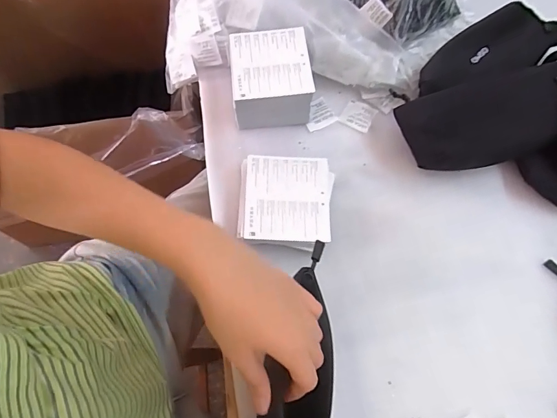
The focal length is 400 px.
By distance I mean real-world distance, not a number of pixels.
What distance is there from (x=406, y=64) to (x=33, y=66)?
1026mm

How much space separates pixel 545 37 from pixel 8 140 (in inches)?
23.65

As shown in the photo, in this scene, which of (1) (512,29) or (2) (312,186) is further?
(1) (512,29)

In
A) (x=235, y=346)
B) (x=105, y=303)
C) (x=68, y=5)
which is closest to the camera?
(x=235, y=346)

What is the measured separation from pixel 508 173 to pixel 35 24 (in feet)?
3.657

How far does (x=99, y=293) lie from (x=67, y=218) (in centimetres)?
15.3

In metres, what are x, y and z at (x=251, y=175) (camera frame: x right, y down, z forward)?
(-0.031, -0.037, 0.440)

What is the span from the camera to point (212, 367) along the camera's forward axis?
1110mm

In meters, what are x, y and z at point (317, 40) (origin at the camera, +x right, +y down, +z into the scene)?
(0.047, -0.209, 0.499)

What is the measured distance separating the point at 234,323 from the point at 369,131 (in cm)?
33.1

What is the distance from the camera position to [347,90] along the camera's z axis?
524mm

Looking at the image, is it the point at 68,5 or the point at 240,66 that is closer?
the point at 240,66

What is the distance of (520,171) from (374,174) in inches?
6.59

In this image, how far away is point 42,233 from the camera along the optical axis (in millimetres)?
857

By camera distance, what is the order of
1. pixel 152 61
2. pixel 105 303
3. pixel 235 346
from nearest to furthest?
1. pixel 235 346
2. pixel 105 303
3. pixel 152 61

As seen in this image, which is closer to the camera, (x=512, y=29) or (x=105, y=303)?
(x=105, y=303)

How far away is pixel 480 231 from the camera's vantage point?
18.37 inches

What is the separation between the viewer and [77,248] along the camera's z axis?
48.4cm

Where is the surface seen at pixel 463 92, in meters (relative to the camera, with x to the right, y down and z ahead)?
(0.204, -0.130, 0.464)

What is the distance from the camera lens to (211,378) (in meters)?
1.103

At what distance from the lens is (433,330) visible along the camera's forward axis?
1.386ft

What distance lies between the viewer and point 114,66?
1114 millimetres

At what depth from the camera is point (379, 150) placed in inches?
19.70
